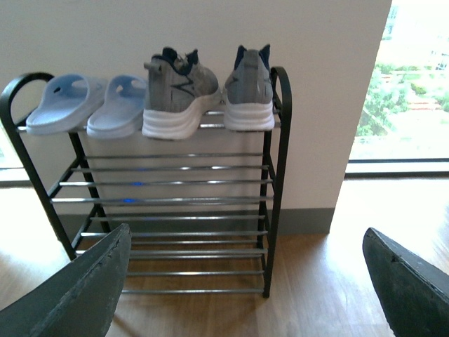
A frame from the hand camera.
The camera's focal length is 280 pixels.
(1) How far is the end sneaker at column 183, row 91 laterally from where the fingertips are? Use a full sentence.
Solution: Relative to the jaws, the side-to-side position of the end sneaker at column 183, row 91 is 71 mm left.
(2) How far forward must the end effector still travel before its fingertips draw level with the end sneaker at column 183, row 91? Use a full sentence.
Solution: The approach-axis offset between the TCP and the end sneaker at column 183, row 91 is 348 mm.
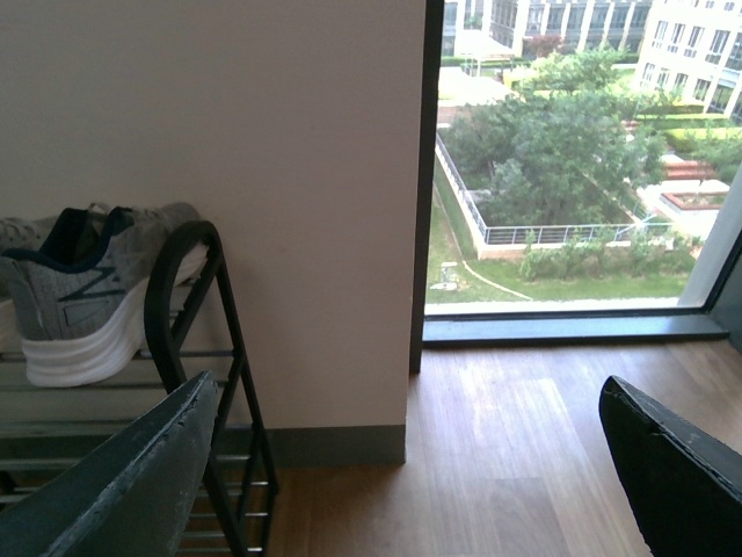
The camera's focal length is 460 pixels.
(3) How far is the end sneaker at column 78, row 287 laterally from where the fingertips are? Use a full sentence.
Solution: Relative to the jaws, the side-to-side position of the end sneaker at column 78, row 287 is 237 mm left.
(4) How far forward must the end effector still travel before its fingertips draw level with the end sneaker at column 78, row 287? Use a full sentence.
Solution: The approach-axis offset between the TCP and the end sneaker at column 78, row 287 is 232 mm.
